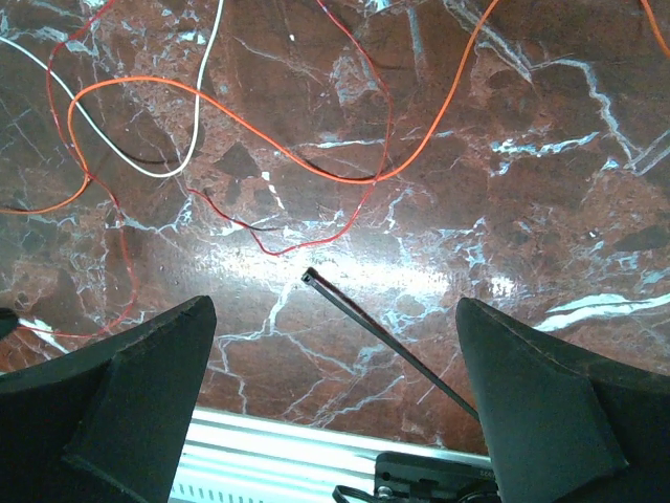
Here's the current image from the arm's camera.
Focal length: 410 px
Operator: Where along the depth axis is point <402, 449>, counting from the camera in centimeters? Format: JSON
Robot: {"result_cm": 34.0}
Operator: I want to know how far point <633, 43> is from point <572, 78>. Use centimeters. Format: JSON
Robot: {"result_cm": 2.9}
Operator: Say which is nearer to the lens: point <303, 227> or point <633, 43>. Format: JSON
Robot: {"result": "point <633, 43>"}
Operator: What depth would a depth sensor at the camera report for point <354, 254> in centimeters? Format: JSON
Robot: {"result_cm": 27.9}
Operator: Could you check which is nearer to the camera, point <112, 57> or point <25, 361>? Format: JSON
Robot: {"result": "point <112, 57>"}
